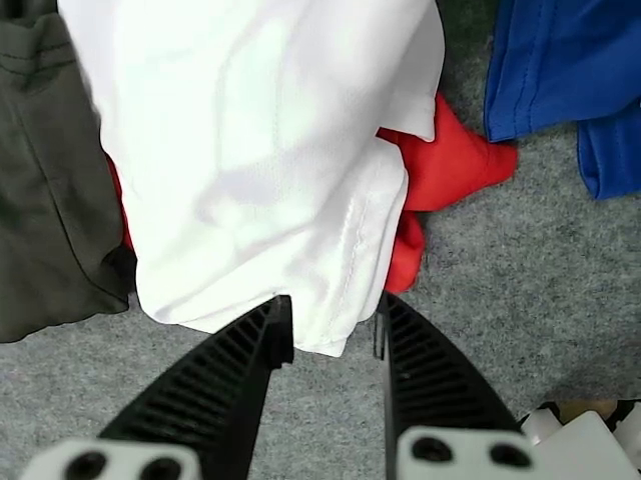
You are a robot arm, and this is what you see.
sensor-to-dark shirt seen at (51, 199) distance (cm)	19.8
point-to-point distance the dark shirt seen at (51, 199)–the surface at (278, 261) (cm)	10.5
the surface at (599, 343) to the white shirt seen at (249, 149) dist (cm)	21.5
